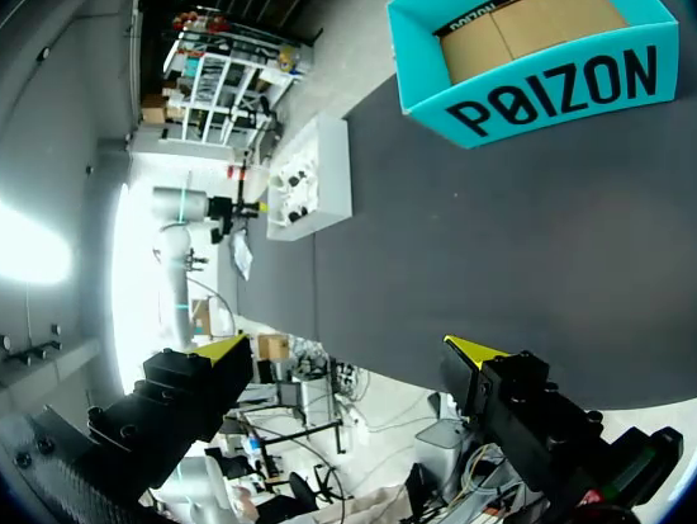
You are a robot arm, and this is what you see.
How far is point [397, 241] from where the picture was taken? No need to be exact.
21 inches
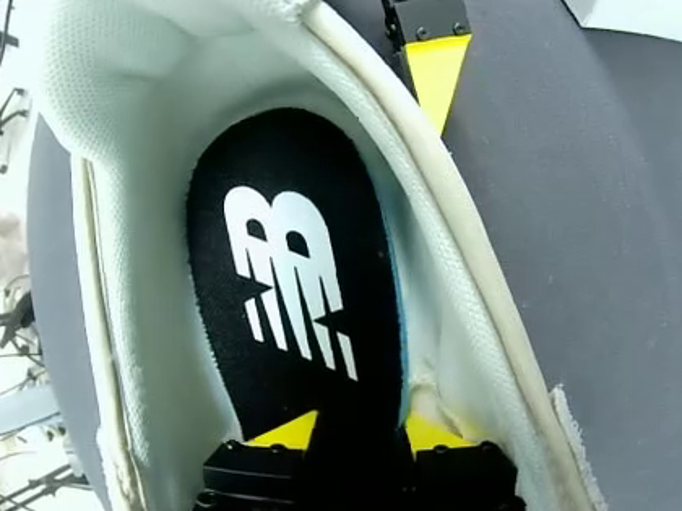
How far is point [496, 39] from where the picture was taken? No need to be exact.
5 inches
